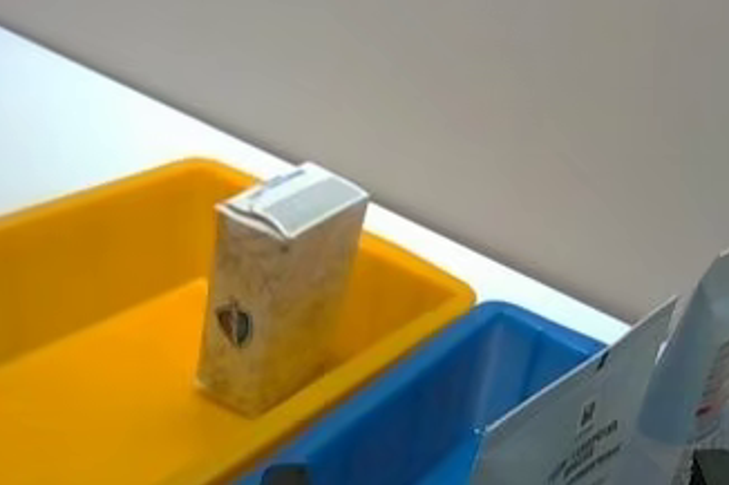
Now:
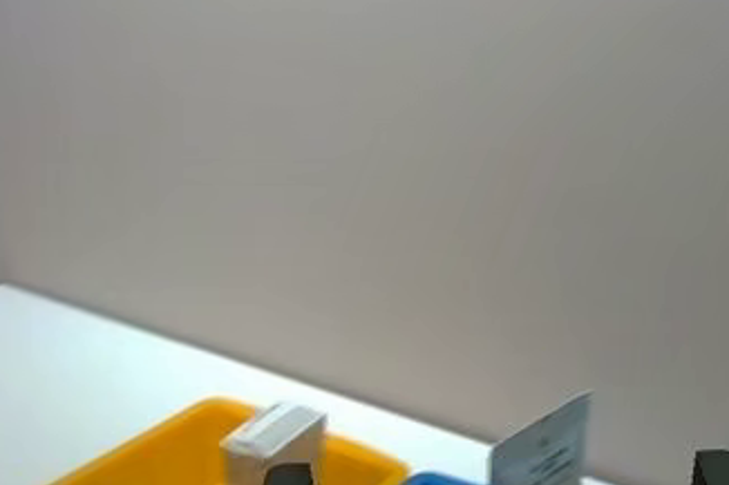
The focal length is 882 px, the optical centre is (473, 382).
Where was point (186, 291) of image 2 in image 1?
[171, 31]
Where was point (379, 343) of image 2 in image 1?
[423, 131]
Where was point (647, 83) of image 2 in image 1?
out of view
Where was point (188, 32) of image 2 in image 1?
out of view
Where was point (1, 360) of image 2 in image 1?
out of view
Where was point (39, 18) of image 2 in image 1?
out of view
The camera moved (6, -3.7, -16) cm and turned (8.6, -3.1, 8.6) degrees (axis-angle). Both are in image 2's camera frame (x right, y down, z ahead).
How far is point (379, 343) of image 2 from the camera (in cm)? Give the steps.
In image 1: (423, 131)
Lens distortion: small
Without the rotation = (423, 131) rotated by (-8.6, 3.1, -8.6) degrees = (445, 276)
Parallax in y = 276 - 343 = -67 px
Pixels from centre = 276 - 382 = -106 px
Depth = (focal length × move down - pixels from centre × move ahead) / parallax = (882 × (-3.7) - (-106) × (-16)) / (-67) = (-3263.4 - 1696) / (-67) = -4959.4 / (-67) = 74.0 cm
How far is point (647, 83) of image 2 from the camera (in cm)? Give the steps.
In image 1: out of view, so can't triangulate
Depth by eye ≈ 51.7 cm
